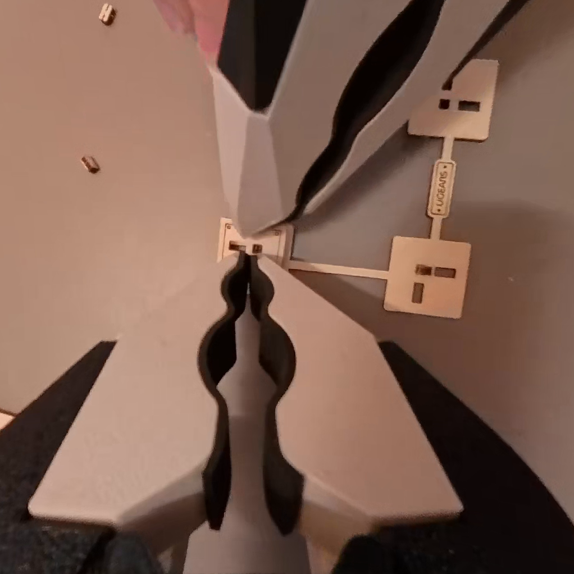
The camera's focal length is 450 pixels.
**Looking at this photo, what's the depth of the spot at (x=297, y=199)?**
The camera is 0.126 meters from the spot at (x=297, y=199).

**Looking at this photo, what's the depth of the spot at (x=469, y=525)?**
The camera is 0.064 meters from the spot at (x=469, y=525).

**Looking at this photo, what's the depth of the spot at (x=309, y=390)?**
The camera is 0.085 meters from the spot at (x=309, y=390).

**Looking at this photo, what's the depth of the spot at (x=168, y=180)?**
The camera is 0.163 meters from the spot at (x=168, y=180).

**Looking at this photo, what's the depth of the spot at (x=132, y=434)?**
The camera is 0.073 meters from the spot at (x=132, y=434).

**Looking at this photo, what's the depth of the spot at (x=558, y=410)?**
The camera is 0.158 meters from the spot at (x=558, y=410).

